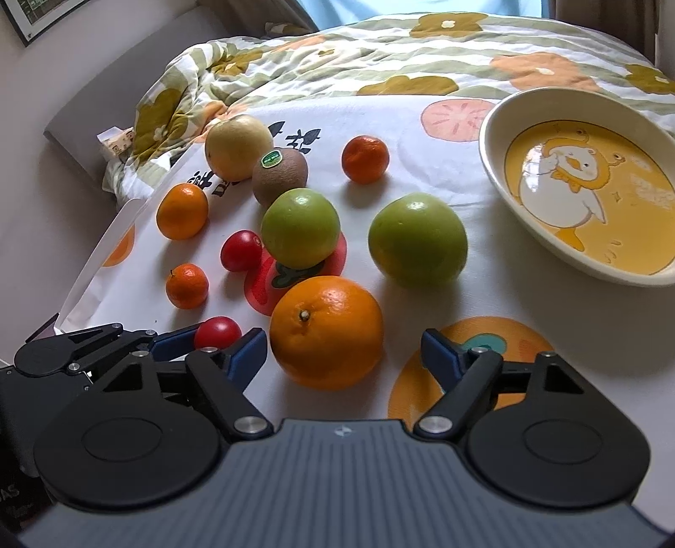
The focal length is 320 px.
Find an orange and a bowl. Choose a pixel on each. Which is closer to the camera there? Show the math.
Orange: pixel (327, 330), depth ≈ 14.1 cm
Bowl: pixel (580, 166), depth ≈ 18.7 cm
Depths: 14.1 < 18.7
Closer to the camera: orange
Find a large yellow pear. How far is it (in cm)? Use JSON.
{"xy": [237, 141], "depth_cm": 27.7}
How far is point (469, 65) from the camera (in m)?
0.638
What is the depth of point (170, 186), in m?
0.366
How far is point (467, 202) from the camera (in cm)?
21.0
